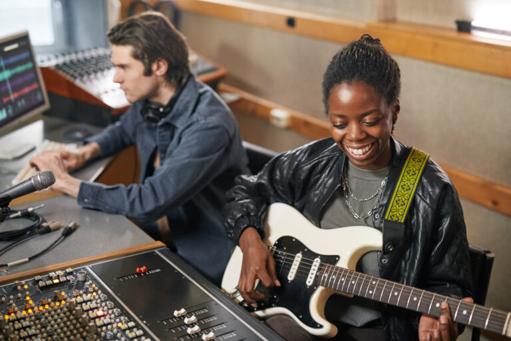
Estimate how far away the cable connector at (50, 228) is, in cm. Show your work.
Edge pixels: (37, 230), (60, 224)
Real size ≈ 7.6 cm
Size in the image = √((60 - 37)² + (230 - 224)²) = 24 px
Focal length ≈ 530 px
Distance from the camera = focal length · real size / size in the image = 530 · 7.6 / 24 = 167.8 cm
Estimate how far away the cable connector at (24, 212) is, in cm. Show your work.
Edge pixels: (7, 218), (44, 205)
Real size ≈ 12.7 cm
Size in the image = √((44 - 7)² + (218 - 205)²) = 39 px
Distance from the camera = focal length · real size / size in the image = 530 · 12.7 / 39 = 172.6 cm
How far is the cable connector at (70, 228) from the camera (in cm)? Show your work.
Edge pixels: (61, 235), (77, 223)
Real size ≈ 6.3 cm
Size in the image = √((77 - 61)² + (235 - 223)²) = 20 px
Distance from the camera = focal length · real size / size in the image = 530 · 6.3 / 20 = 166.9 cm
